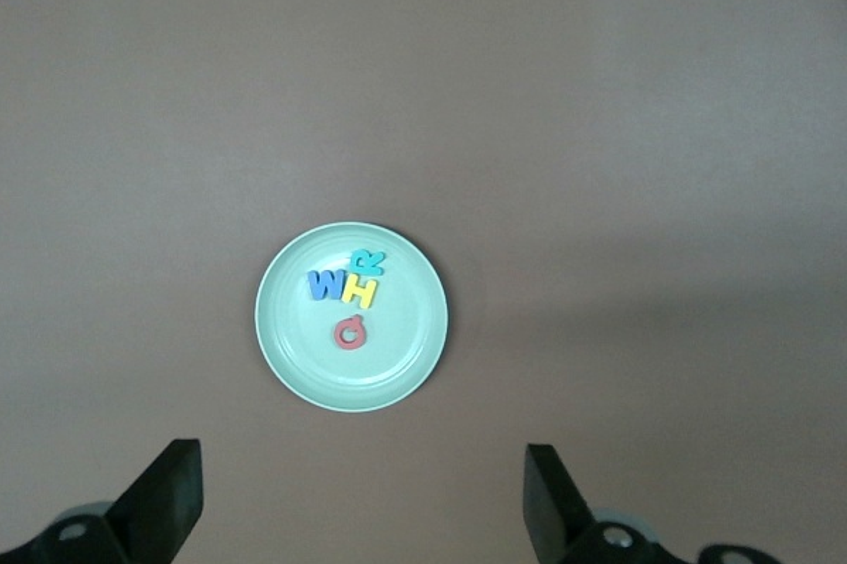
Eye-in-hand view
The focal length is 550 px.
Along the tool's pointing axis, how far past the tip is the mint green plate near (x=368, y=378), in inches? 16.7
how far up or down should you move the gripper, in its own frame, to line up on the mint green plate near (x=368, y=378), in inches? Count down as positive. 3.9
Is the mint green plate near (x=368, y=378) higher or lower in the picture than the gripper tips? higher
